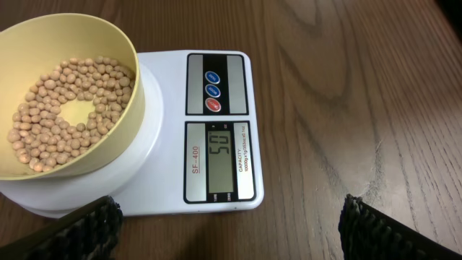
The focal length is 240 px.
**Question:** Check the length of the display located at (219, 151). Measure in cm.
**Answer:** 5.1 centimetres.

**Question:** Edge to edge, how wide is the display located at (219, 151)? Measure in cm.
**Answer:** 1.9 centimetres.

**Question:** Find the depth of the bowl located at (52, 38). Measure in cm.
**Answer:** 17.9 centimetres.

**Question:** What's the length of the vector from the scale located at (186, 169) to the display located at (219, 151)? Measure in cm.
**Answer:** 3.0 centimetres.

**Question:** How far does the camera sit from the scale located at (186, 169)? Measure in cm.
**Answer:** 18.6 centimetres.

